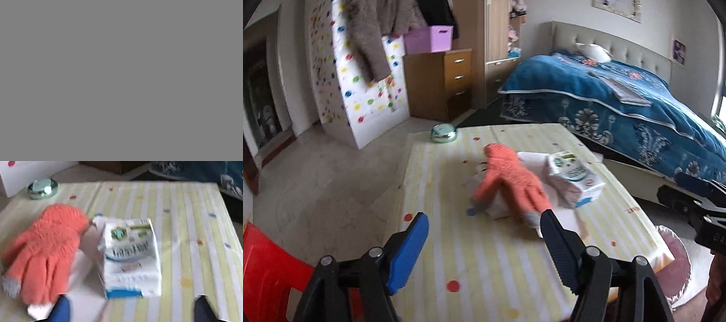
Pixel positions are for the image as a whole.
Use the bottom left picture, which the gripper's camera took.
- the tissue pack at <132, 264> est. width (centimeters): 6.5
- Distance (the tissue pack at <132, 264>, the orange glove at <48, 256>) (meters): 0.100
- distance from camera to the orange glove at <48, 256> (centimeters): 28.1
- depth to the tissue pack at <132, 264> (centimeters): 27.3
